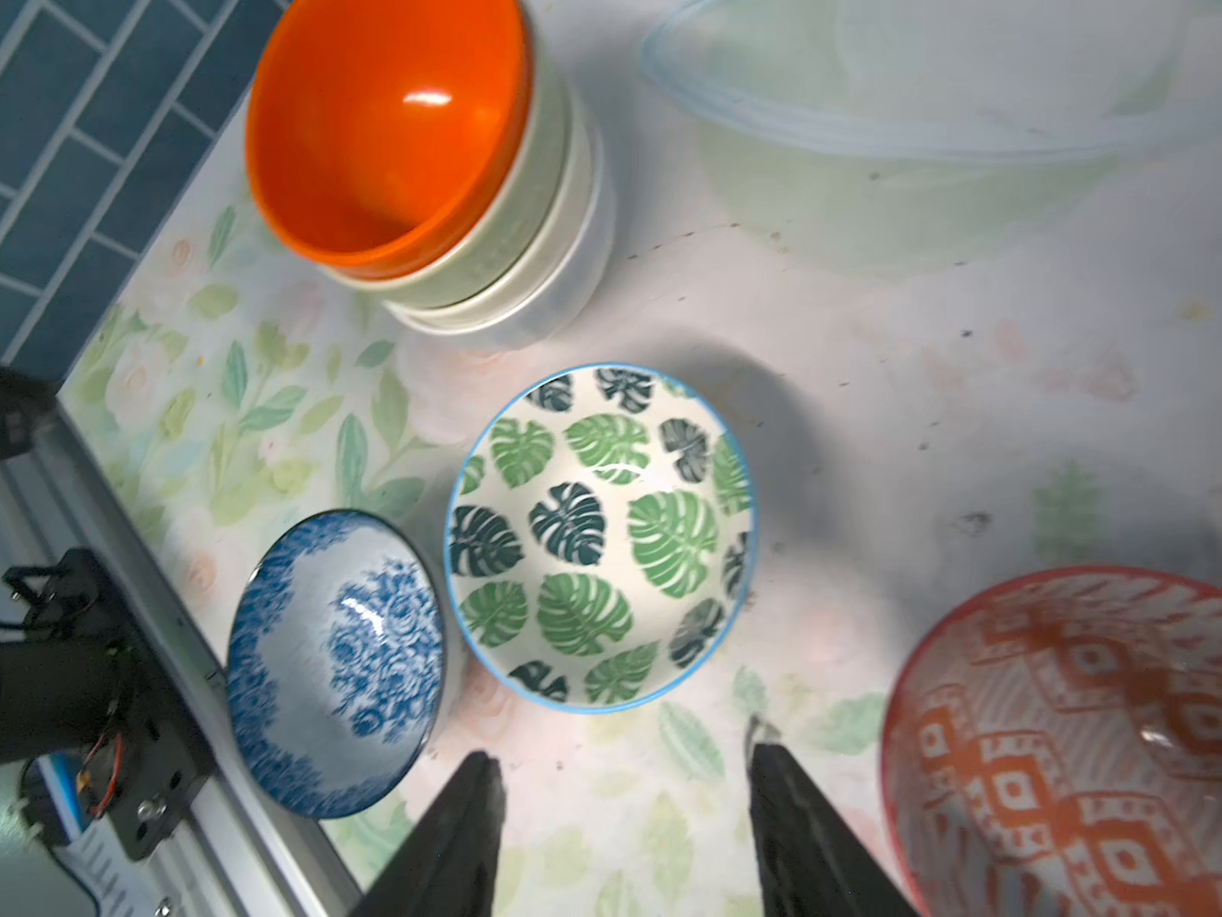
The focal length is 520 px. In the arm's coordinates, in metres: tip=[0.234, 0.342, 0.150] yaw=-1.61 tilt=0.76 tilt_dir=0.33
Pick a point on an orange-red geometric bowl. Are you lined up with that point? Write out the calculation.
Orange-red geometric bowl: pixel (1125, 746)
Where the gripper would land if it went straight down: (716, 676)
Gap right in the picture ~ 0.133 m
Gap up in the picture ~ -0.013 m
Picture right, in the arm's axes = (cos(yaw), sin(yaw)) = (cos(-1.61), sin(-1.61)) = (-0.039, -0.999)
Picture up, in the arm's axes = (-sin(yaw), cos(yaw)) = (0.999, -0.039)
Move = gap right * picture right + gap up * picture up = 0.133 * (-0.039, -0.999) + (-0.013) * (0.999, -0.039) = (-0.018, -0.132) m
New position = tip + move = (0.234, 0.342) + (-0.018, -0.132) = (0.216, 0.210) m
Distance to move = sqrt((-0.018)**2 + (-0.132)**2) = 0.133 m
Lined up (within 0.02 m)? 0.133 >= 0.02, so no
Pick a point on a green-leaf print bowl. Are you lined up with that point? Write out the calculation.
Green-leaf print bowl: pixel (598, 539)
Where the gripper would land if it went straight down: (716, 676)
Gap right in the picture ~ -0.050 m
Gap up in the picture ~ 0.054 m
Picture right, in the arm's axes = (cos(yaw), sin(yaw)) = (cos(-1.61), sin(-1.61)) = (-0.039, -0.999)
Picture up, in the arm's axes = (-sin(yaw), cos(yaw)) = (0.999, -0.039)
Move = gap right * picture right + gap up * picture up = -0.050 * (-0.039, -0.999) + 0.054 * (0.999, -0.039) = (0.056, 0.048) m
New position = tip + move = (0.234, 0.342) + (0.056, 0.048) = (0.290, 0.390) m
Distance to move = sqrt(0.056**2 + 0.048**2) = 0.074 m
Lined up (within 0.02 m)? 0.074 >= 0.02, so no
